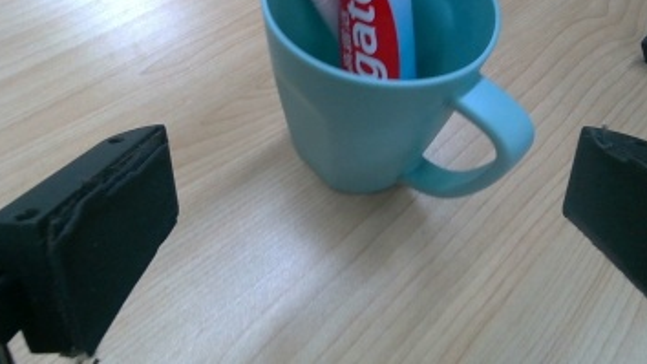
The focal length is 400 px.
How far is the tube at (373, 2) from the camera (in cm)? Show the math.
Real span ≈ 2.7 cm
Edge pixels: (339, 4), (412, 0)
Span in the image = √((412 - 339)² + (4 - 0)²) = 73 px
Distance = focal length × real span / span in the image = 400 × 2.7 / 73 = 14.8 cm
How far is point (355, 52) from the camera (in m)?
0.154
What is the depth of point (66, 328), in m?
0.061
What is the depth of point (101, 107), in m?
0.229
